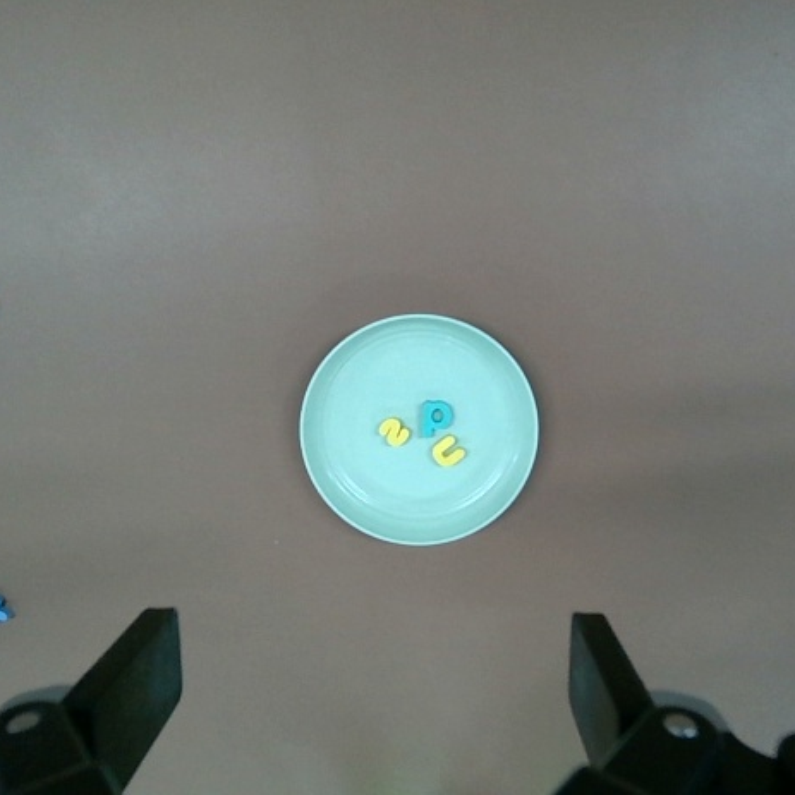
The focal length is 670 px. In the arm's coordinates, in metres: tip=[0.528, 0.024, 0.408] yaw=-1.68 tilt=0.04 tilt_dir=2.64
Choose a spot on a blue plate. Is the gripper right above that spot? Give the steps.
Blue plate: at (430, 373)
Going straight down, the gripper lands at: (415, 383)
Offset right in the picture ≈ 0.012 m
Offset up in the picture ≈ 0.007 m
Picture right, in the arm's axes = (cos(yaw), sin(yaw)) = (cos(-1.68), sin(-1.68)) = (-0.109, -0.994)
Picture up, in the arm's axes = (-sin(yaw), cos(yaw)) = (0.994, -0.109)
Move = offset right × picture right + offset up × picture up = 0.012 × (-0.109, -0.994) + 0.007 × (0.994, -0.109) = (0.006, -0.013) m
Goal = tip + move = (0.528, 0.024) + (0.006, -0.013) = (0.534, 0.011) m
Length of the move = √(0.006² + (-0.013)²) = 0.014 m
Lined up (within 0.02 m)? 0.014 < 0.02, so yes
